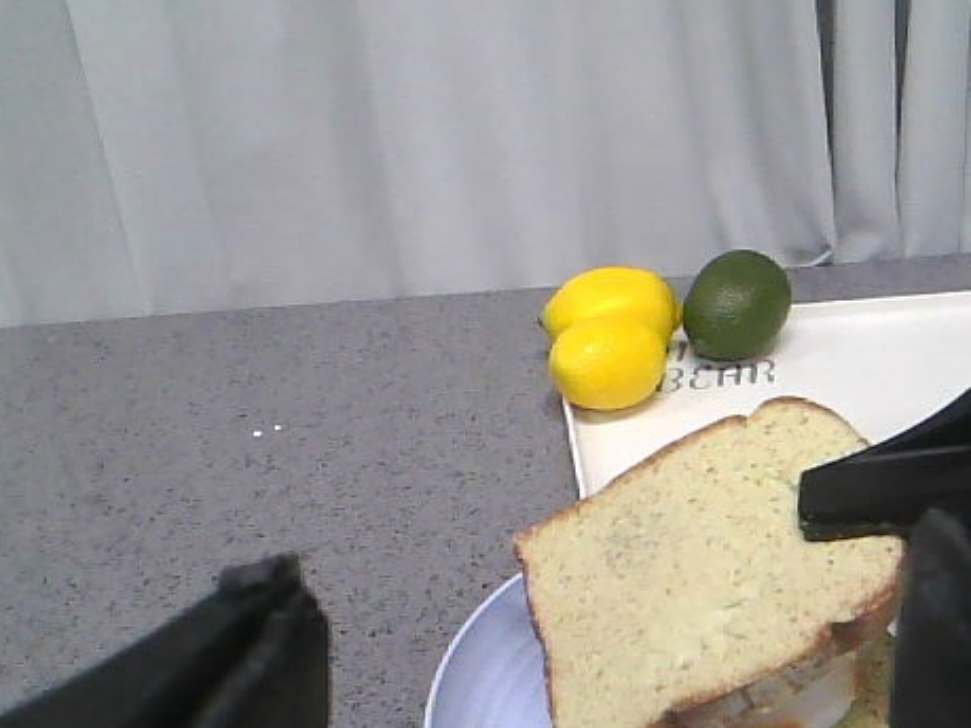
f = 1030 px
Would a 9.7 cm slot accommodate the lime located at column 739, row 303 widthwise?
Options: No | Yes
Yes
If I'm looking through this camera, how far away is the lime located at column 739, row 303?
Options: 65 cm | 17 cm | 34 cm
65 cm
